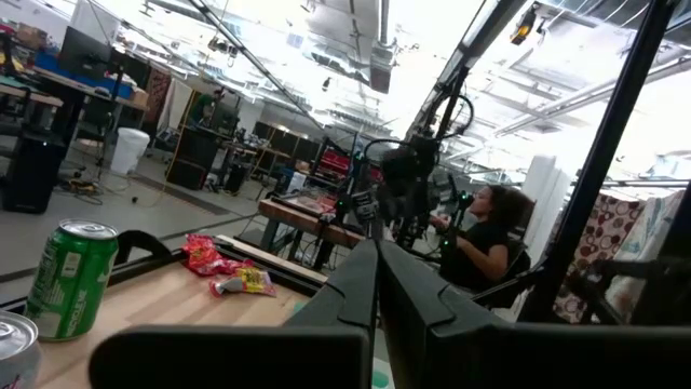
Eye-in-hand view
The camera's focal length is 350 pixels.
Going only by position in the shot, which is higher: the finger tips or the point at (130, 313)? the finger tips
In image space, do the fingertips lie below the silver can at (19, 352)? no
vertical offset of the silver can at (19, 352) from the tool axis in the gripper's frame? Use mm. down by 94 millimetres
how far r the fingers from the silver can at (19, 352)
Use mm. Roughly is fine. approximately 224 millimetres
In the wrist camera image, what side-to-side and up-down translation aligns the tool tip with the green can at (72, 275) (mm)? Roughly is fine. left by 297 millimetres, then down by 143 millimetres
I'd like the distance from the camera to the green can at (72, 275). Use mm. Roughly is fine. approximately 360 millimetres
